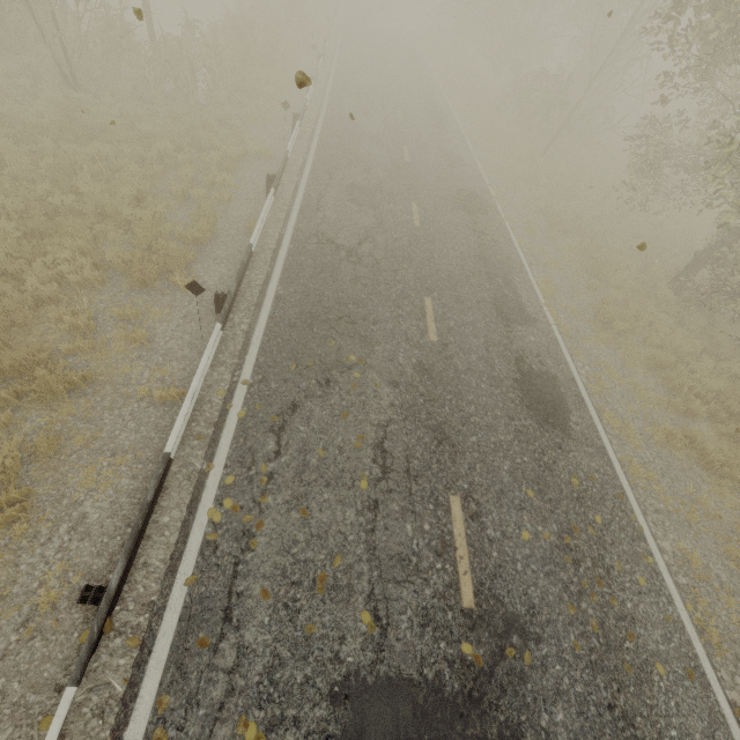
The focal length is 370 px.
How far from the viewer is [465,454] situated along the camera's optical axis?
6.42 metres

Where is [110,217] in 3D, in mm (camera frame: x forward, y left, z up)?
(8477, 5947, 3483)

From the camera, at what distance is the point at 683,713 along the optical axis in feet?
15.6

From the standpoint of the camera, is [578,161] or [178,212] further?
[578,161]

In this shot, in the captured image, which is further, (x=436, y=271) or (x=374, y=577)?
(x=436, y=271)

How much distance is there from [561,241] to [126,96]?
1604 centimetres

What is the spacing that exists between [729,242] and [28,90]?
2238 cm

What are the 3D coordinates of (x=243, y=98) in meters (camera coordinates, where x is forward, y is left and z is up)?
(14.60, 5.00, 10.70)

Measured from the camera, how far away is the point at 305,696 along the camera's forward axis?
13.1ft

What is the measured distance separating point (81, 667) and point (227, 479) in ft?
7.54

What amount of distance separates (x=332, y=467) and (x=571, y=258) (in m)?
11.9

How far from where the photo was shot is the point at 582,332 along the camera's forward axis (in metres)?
10.3

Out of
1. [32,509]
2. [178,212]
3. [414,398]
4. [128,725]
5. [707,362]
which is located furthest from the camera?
[707,362]

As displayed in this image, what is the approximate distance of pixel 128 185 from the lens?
8.86 metres

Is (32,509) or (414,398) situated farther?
(414,398)

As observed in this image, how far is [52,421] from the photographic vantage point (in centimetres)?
542

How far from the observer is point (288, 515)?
5.15m

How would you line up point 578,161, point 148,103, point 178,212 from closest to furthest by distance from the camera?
point 178,212 → point 148,103 → point 578,161

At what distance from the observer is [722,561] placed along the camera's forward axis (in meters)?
6.63

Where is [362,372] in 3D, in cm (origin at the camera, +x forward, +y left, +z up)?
(708, 14, -6)

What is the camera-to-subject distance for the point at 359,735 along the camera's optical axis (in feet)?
12.7

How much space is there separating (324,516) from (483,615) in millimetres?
2467

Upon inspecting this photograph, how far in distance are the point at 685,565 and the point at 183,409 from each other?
8732mm
